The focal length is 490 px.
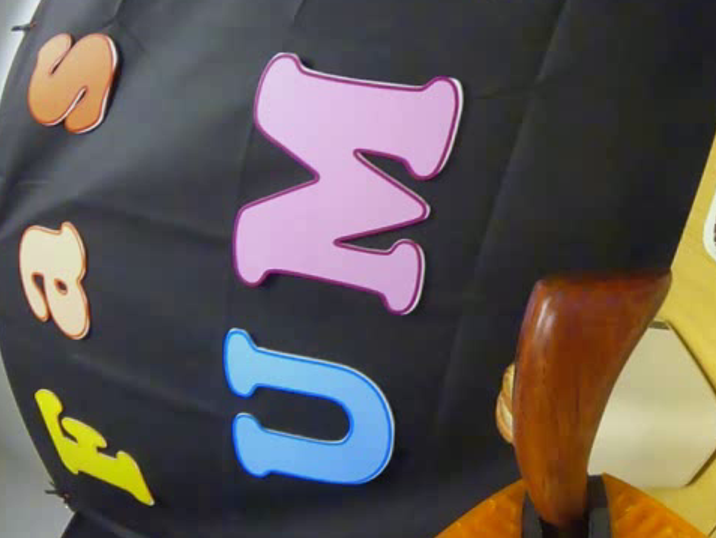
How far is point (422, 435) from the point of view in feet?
2.558

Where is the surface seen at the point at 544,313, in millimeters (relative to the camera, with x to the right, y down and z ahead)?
(37, 10, 90)

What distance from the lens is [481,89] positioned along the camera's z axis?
0.598 meters

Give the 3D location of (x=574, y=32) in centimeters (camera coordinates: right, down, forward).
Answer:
(26.2, -37.4, 53.9)

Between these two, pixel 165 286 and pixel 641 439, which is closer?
pixel 641 439

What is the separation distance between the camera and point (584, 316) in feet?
0.287

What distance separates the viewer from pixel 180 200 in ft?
2.513

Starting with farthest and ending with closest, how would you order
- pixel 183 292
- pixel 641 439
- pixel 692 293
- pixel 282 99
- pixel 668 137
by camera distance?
1. pixel 183 292
2. pixel 282 99
3. pixel 668 137
4. pixel 692 293
5. pixel 641 439

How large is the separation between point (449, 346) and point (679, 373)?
391 mm

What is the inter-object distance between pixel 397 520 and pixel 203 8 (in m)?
1.066

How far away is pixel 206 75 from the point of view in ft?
2.273

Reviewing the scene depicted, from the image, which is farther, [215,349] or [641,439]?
[215,349]

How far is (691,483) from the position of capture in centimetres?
37.1

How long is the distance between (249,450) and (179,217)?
48.6 centimetres

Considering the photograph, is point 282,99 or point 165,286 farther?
point 165,286

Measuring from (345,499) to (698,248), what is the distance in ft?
2.592

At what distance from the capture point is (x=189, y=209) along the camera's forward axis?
0.767m

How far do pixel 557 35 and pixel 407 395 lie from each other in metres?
0.660

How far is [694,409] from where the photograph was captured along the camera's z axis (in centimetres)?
33.0

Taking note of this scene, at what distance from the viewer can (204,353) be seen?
0.846m

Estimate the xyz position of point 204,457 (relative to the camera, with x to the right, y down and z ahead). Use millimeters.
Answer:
(-352, 414, 898)

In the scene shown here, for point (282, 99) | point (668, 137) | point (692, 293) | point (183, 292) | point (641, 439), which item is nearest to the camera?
point (641, 439)

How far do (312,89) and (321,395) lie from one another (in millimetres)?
545
